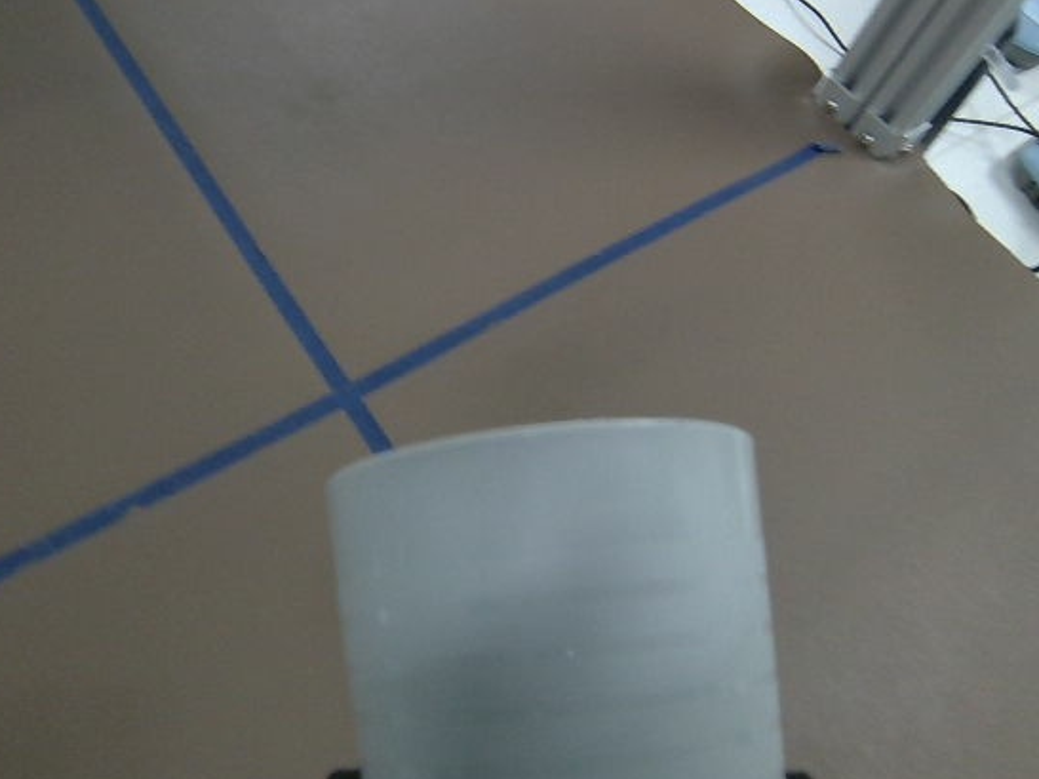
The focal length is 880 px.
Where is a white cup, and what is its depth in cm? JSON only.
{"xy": [556, 606], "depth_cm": 11.1}
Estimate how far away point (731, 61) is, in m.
0.59
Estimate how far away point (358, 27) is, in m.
0.55
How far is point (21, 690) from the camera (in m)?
0.33
